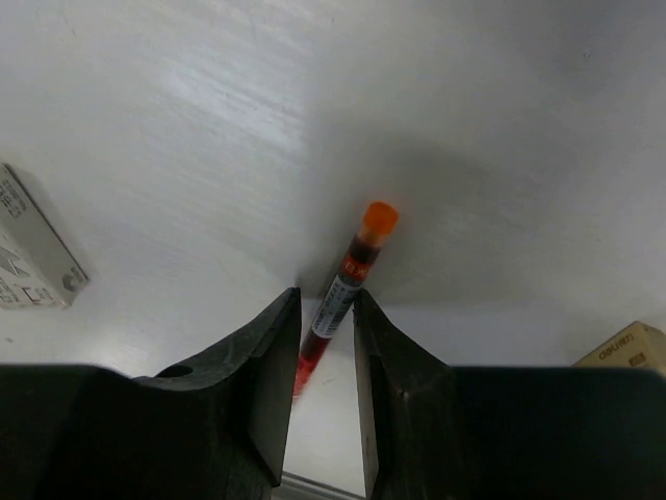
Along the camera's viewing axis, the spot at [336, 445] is 0.223 metres out.
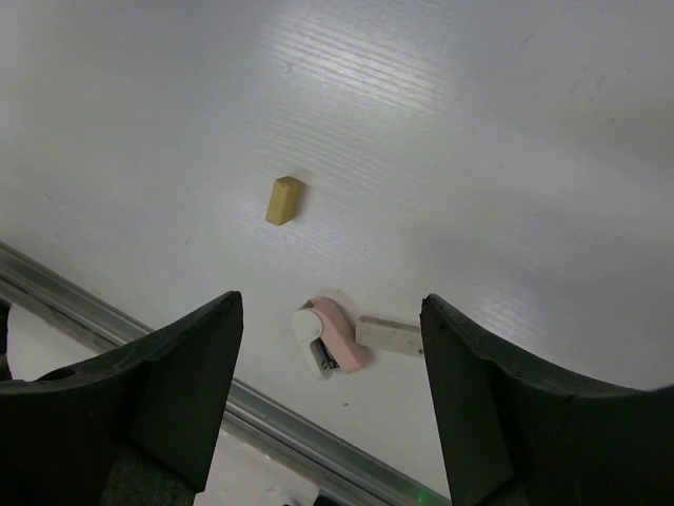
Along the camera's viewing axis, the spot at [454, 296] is 0.297 metres out.
